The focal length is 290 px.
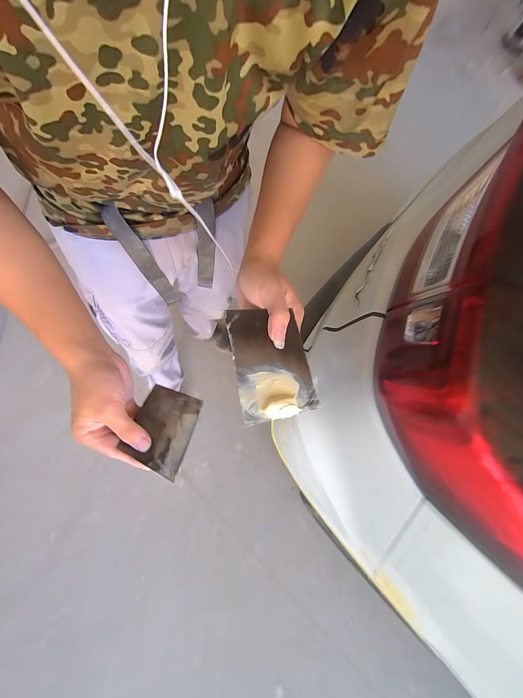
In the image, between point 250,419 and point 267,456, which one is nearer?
point 250,419

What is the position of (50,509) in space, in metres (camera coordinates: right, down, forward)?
(-0.794, 0.604, 1.073)

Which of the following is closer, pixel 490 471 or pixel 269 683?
pixel 490 471

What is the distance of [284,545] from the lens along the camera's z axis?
1125 millimetres

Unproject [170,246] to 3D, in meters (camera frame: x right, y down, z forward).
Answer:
(-0.161, -0.181, 0.506)

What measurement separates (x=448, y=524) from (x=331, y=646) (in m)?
1.211

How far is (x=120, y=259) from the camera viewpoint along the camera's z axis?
51.2 cm

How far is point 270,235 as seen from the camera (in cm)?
34.7

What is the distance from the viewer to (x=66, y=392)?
122.6 cm

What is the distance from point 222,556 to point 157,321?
95.3cm

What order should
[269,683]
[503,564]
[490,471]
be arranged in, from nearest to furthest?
[490,471]
[503,564]
[269,683]

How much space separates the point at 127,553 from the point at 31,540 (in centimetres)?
33.8

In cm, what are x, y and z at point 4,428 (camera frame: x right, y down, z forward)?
(-100.2, 30.8, 111.1)

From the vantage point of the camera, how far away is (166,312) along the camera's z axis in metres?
0.747

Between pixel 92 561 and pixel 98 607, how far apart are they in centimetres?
15.1

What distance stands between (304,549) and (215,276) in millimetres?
1121

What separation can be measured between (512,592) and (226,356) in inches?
43.54

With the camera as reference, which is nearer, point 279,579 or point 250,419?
point 250,419

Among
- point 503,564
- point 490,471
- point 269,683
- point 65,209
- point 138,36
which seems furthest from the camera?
point 269,683

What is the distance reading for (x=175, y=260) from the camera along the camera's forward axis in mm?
533

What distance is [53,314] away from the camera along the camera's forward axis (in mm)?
312

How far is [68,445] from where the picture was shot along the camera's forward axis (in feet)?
3.721

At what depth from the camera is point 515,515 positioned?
234 mm
